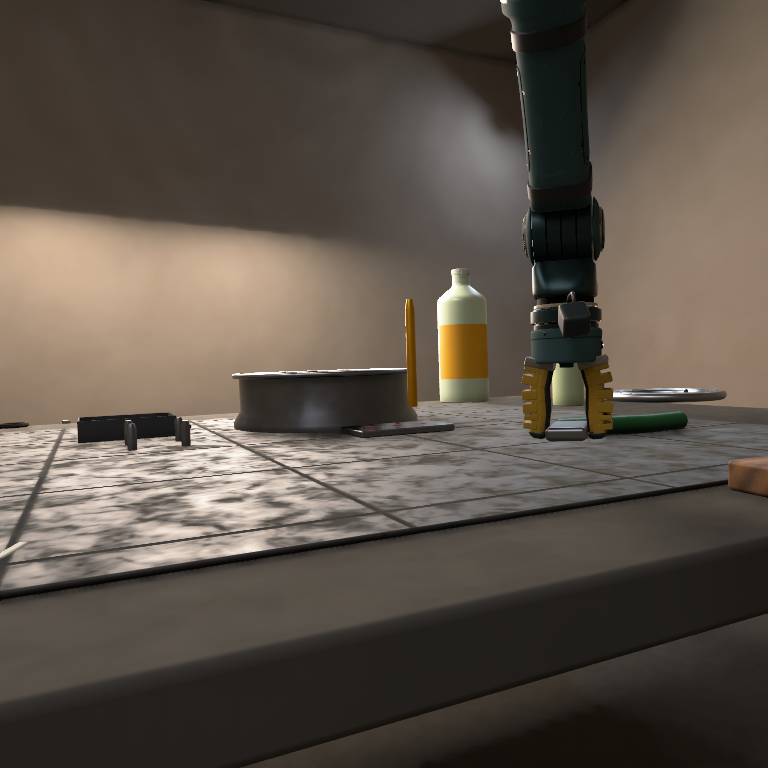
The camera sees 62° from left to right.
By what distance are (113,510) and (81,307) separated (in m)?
2.371

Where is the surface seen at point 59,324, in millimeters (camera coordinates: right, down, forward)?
(-1363, -250, 2689)

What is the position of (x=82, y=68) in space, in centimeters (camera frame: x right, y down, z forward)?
(-127.6, -133.6, 271.1)

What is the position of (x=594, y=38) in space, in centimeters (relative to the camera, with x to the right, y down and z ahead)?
(106.2, -174.4, 323.2)

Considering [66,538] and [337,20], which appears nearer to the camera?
[66,538]

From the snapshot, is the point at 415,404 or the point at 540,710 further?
the point at 540,710

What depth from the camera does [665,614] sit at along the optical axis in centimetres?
43.9

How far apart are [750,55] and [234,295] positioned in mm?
2347

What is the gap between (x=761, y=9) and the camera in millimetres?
2443

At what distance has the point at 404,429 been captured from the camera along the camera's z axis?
1.209 m

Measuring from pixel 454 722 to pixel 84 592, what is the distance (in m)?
1.472

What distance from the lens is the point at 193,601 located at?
0.392 meters

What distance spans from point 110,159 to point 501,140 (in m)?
2.063

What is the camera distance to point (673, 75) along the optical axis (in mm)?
2815

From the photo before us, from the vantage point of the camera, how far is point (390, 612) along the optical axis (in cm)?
36.4

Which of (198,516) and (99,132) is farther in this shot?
(99,132)

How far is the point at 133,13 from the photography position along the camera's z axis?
279.1 cm

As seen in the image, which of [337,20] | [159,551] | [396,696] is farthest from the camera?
[337,20]

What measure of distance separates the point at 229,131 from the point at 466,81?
1.371 meters

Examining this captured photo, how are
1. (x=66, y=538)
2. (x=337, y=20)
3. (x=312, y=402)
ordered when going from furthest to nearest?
(x=337, y=20) → (x=312, y=402) → (x=66, y=538)

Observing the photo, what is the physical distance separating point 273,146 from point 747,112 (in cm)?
203.0

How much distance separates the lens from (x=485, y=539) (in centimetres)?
50.7

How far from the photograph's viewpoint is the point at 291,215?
10.174 ft
